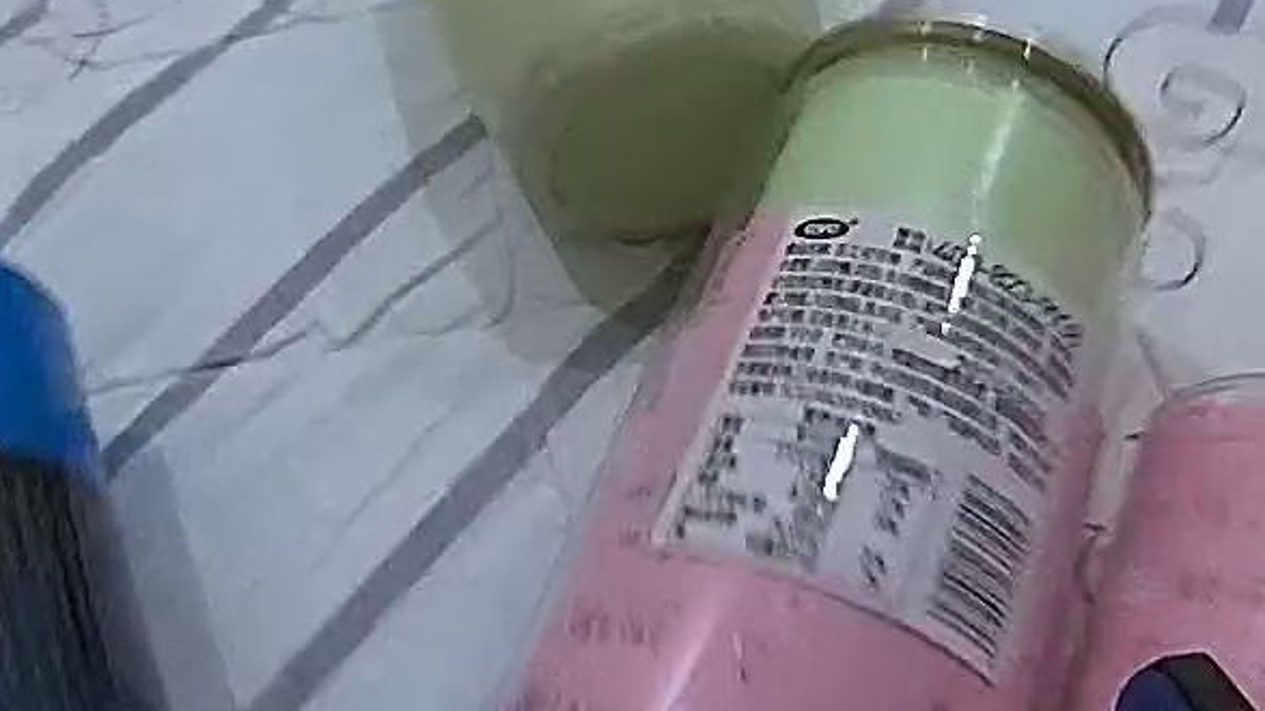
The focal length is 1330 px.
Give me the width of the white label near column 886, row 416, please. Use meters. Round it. About 0.04 m
